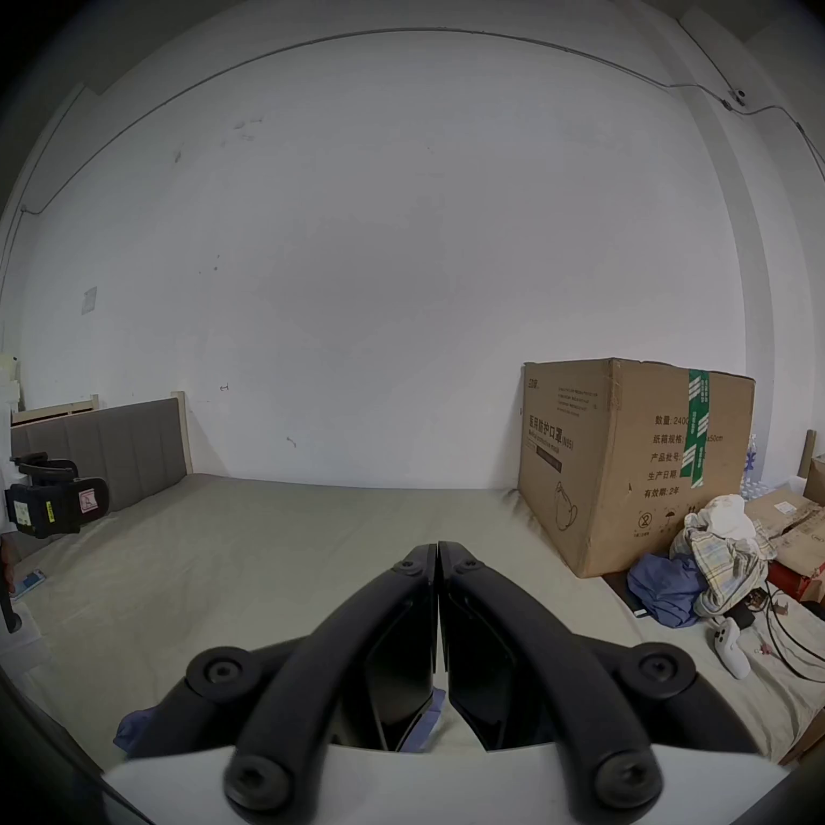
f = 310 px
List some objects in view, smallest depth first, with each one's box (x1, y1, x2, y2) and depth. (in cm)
blue cloth: [627, 554, 708, 628], 43.3 cm
large brown cardboard box: [519, 359, 754, 577], 55.5 cm

